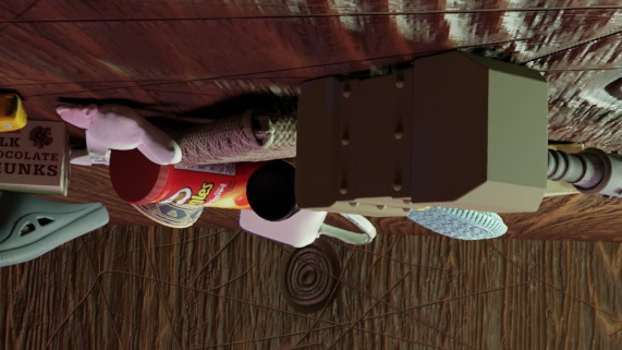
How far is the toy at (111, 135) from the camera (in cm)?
93.9
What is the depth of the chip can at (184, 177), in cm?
108.4
